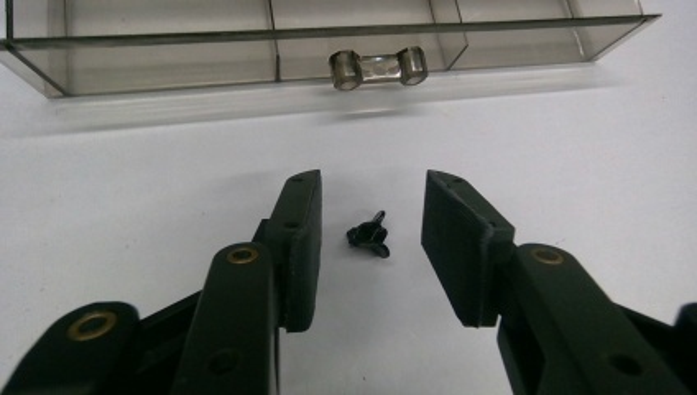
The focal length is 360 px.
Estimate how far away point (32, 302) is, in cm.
10.7
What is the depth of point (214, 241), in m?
0.12
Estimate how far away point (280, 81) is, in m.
0.14
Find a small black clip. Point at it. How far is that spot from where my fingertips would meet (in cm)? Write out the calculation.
Where the fingertips would meet: pixel (380, 204), depth: about 11.2 cm
Small black clip: pixel (367, 237), depth: about 12.2 cm
Forward = object depth - fingertip depth = 12.2 - 11.2 = 1.0 cm
Right of the fingertips: about -0.3 cm
Down from the fingertips: about 1.2 cm
Total distance = sqrt(forward^2 + right^2 + down^2) = sqrt(1.0^2 + (-0.3)^2 + 1.2^2) = 1.6 cm
